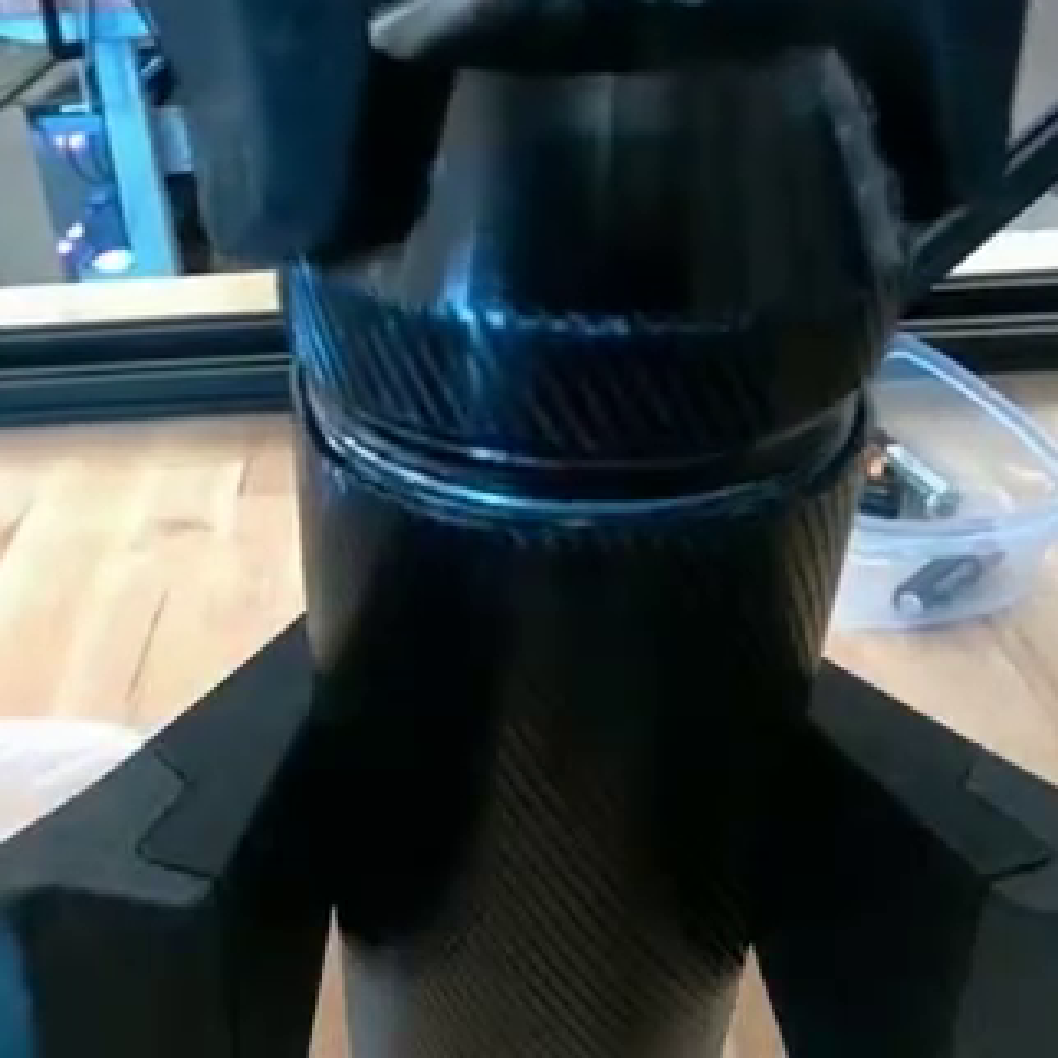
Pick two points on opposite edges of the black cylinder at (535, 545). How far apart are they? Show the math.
True size ~ 3.7 cm
Endpoints: (303, 545), (842, 545)
Size in pixels = 842 - 303 = 539 px
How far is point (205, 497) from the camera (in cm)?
42.3
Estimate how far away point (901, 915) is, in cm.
6.8
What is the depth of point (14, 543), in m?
0.405
